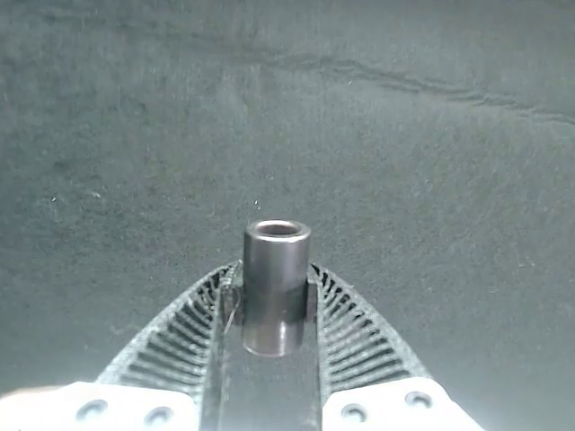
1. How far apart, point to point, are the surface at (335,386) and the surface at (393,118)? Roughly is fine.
Around 27 centimetres
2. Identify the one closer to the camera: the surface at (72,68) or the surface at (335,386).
The surface at (335,386)
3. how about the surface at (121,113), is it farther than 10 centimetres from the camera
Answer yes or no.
Yes
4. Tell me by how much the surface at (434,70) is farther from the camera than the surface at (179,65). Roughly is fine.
Around 8 centimetres
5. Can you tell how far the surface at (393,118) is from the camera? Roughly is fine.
Around 32 centimetres
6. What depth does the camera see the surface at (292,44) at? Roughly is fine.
Around 29 centimetres
